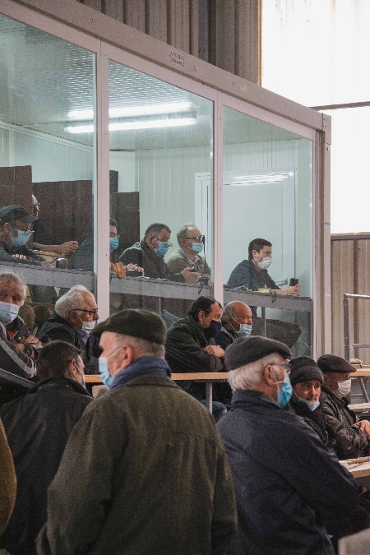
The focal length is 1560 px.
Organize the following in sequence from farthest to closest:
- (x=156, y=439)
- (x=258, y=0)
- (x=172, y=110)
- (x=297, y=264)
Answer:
(x=258, y=0) → (x=297, y=264) → (x=172, y=110) → (x=156, y=439)

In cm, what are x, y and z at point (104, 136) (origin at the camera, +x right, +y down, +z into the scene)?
(-64, -113, 1244)

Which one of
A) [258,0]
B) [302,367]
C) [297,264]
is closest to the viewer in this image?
[302,367]

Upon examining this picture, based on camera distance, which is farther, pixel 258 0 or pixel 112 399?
pixel 258 0

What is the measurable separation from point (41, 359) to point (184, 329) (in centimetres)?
613

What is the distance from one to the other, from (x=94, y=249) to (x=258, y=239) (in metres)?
4.62

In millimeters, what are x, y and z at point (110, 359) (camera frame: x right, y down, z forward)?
(-219, 242, 4577)

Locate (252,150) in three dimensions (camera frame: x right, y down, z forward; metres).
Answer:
(0.72, -1.35, 16.48)

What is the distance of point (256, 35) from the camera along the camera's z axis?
84.9ft

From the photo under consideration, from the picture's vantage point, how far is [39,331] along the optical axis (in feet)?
35.2

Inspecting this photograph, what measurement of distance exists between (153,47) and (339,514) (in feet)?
26.6

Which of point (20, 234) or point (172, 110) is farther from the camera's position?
point (172, 110)

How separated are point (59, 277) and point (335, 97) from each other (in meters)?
14.9

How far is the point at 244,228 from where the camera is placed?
16.1 m

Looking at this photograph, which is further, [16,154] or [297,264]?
[297,264]

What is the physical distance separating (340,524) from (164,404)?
5.56ft

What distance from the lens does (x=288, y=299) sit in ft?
55.8

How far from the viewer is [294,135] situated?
57.4ft

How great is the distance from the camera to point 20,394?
7421mm

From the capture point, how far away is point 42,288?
37.3 feet

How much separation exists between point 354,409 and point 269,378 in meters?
9.44

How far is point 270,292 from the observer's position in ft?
54.5

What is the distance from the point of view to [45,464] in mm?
6169
